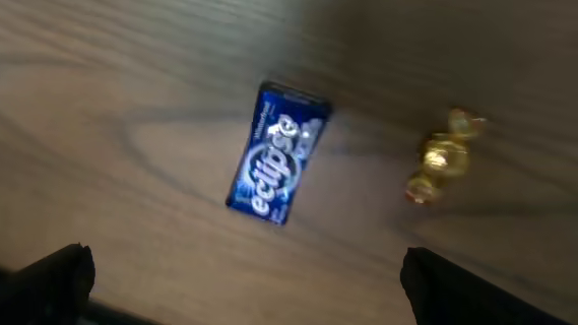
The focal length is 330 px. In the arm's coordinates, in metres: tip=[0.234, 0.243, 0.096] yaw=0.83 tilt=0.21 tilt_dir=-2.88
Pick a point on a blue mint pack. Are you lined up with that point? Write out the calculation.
Blue mint pack: pixel (277, 167)
Going straight down, the gripper lands at: (285, 136)
Offset right in the image ≈ -0.003 m
Offset up in the image ≈ -0.019 m
Image right, in the arm's axes = (cos(yaw), sin(yaw)) = (cos(0.83), sin(0.83)) = (0.675, 0.738)
Image up, in the arm's axes = (-sin(yaw), cos(yaw)) = (-0.738, 0.675)
Move = offset right × image right + offset up × image up = -0.003 × (0.675, 0.738) + (-0.019) × (-0.738, 0.675) = (0.012, -0.015) m
New position = tip + move = (0.234, 0.243) + (0.012, -0.015) = (0.246, 0.228) m
Length of the move = √(0.012² + (-0.015)²) = 0.019 m
Lined up (within 0.02 m)? 0.019 < 0.02, so yes
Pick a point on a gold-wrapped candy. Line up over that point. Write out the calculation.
Gold-wrapped candy: pixel (444, 155)
Going straight down, the gripper lands at: (285, 136)
Offset right in the image ≈ 0.085 m
Offset up in the image ≈ -0.002 m
Image right, in the arm's axes = (cos(yaw), sin(yaw)) = (cos(0.83), sin(0.83)) = (0.675, 0.738)
Image up, in the arm's axes = (-sin(yaw), cos(yaw)) = (-0.738, 0.675)
Move = offset right × image right + offset up × image up = 0.085 × (0.675, 0.738) + (-0.002) × (-0.738, 0.675) = (0.059, 0.061) m
New position = tip + move = (0.234, 0.243) + (0.059, 0.061) = (0.293, 0.304) m
Length of the move = √(0.059² + 0.061²) = 0.085 m
Lined up to begin with (within 0.02 m)? 0.085 ≥ 0.02, so no
